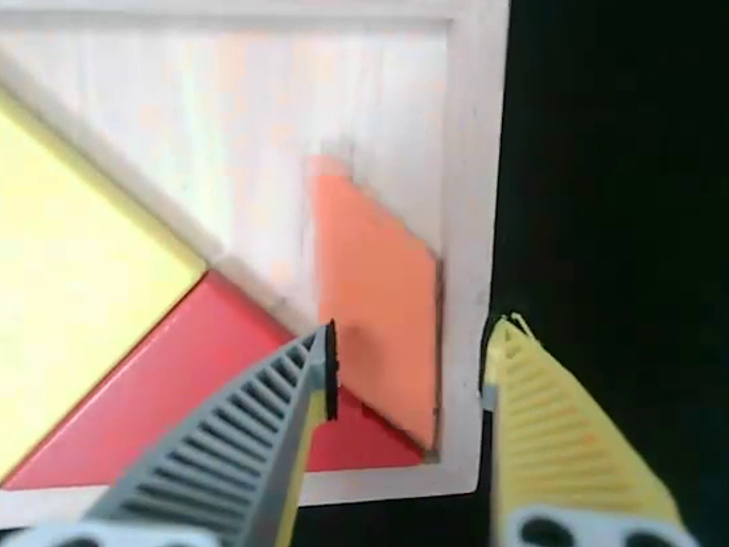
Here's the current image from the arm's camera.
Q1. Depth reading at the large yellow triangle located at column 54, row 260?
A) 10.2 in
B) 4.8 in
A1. B

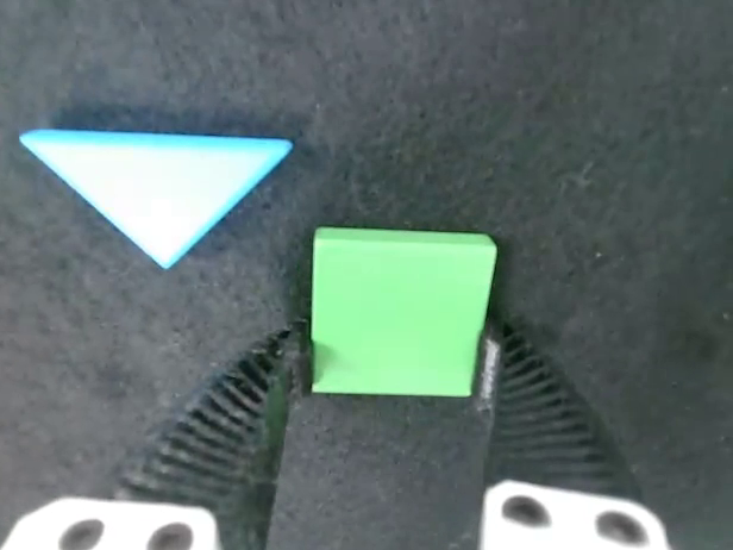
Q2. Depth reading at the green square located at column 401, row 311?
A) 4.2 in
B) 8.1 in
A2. A

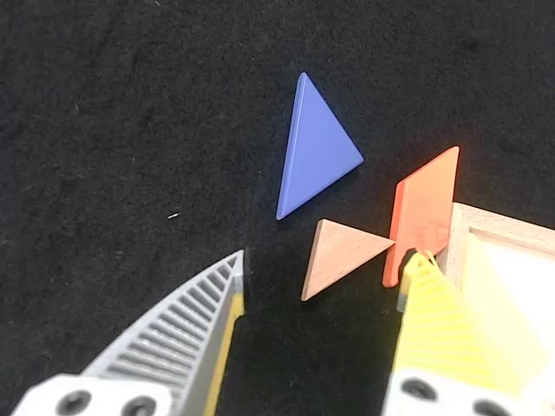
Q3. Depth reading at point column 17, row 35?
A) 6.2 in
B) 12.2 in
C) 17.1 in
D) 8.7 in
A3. A

